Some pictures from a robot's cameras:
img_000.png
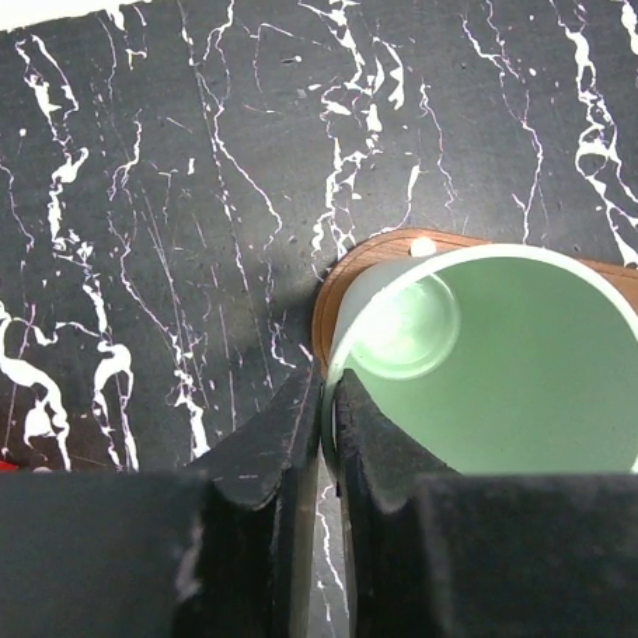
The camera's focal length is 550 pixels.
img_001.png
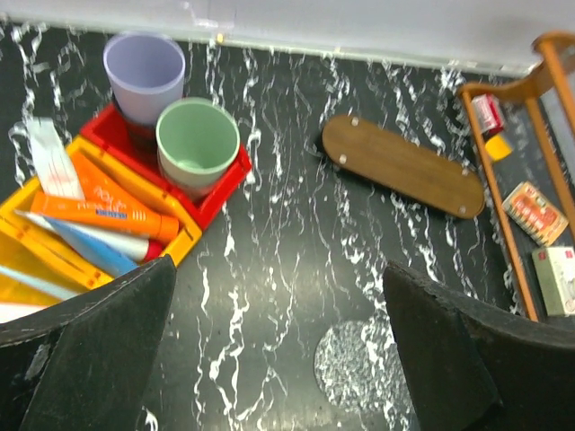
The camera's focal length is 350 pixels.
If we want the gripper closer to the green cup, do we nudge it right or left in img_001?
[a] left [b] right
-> [a] left
